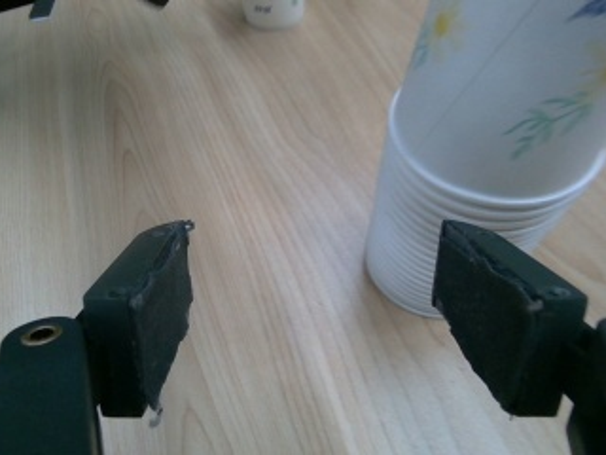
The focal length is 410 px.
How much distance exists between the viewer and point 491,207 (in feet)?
0.449

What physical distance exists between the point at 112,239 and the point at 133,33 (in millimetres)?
227

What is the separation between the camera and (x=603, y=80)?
10.1 centimetres

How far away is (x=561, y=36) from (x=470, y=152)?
0.037 metres

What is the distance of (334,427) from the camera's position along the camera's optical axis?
190 mm

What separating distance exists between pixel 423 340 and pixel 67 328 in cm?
18.1

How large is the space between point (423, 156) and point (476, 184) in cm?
1.9

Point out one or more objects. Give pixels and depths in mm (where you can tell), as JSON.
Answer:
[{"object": "small white cup", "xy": [273, 10]}, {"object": "flowered top cup", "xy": [533, 86], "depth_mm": 104}]

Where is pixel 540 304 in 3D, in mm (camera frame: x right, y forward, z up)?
(38, 68, -12)

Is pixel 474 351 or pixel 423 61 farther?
pixel 423 61

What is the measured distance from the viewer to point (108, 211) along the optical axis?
0.263 metres

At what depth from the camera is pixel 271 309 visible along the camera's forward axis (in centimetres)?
22.2

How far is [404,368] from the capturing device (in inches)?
8.01

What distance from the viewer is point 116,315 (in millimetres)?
65

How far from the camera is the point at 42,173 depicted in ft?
0.931

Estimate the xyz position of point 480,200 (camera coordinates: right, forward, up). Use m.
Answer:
(0.057, 0.135, 0.009)

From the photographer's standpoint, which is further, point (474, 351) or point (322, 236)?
point (322, 236)

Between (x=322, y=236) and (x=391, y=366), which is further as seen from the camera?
(x=322, y=236)
